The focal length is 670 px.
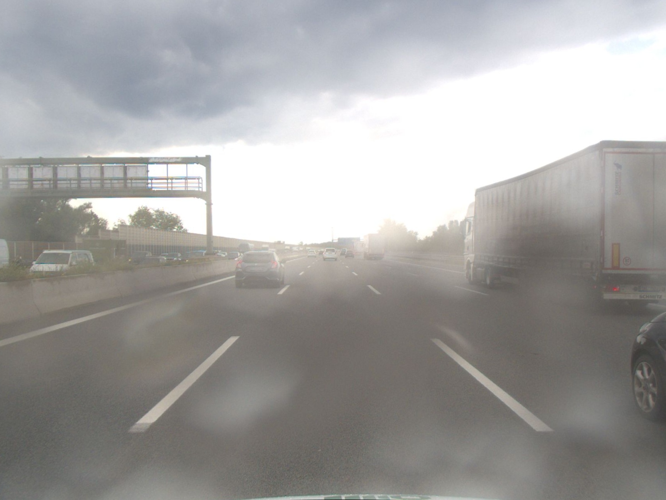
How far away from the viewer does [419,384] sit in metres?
7.69

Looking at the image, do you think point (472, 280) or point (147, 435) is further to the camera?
point (472, 280)

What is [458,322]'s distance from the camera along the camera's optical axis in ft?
46.7

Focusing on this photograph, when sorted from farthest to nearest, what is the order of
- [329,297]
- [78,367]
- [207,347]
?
[329,297], [207,347], [78,367]

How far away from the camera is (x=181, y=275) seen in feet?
99.4

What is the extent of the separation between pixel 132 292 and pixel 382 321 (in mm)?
10811

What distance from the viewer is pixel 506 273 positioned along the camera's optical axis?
25580mm

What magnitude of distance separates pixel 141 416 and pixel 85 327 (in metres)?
7.44

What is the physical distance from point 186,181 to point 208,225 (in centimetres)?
361

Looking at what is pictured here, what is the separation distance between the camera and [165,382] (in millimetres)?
7797

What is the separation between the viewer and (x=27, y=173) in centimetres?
5154

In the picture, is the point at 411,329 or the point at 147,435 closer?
the point at 147,435

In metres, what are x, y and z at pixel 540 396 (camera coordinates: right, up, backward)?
(2.19, -1.47, -7.06)

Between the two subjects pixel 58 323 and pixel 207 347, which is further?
pixel 58 323

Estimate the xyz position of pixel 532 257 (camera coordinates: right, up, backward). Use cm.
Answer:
(637, -24, -2143)

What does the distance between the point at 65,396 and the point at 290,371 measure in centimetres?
265

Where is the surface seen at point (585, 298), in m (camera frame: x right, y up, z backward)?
(6.56, -1.19, -17.33)

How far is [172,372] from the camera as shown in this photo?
854 cm

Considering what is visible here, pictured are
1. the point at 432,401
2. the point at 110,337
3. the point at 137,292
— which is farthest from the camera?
the point at 137,292

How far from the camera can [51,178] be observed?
51559 mm

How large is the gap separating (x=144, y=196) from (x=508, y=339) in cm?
4295

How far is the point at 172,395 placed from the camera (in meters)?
7.10

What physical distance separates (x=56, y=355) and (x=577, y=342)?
8274 millimetres
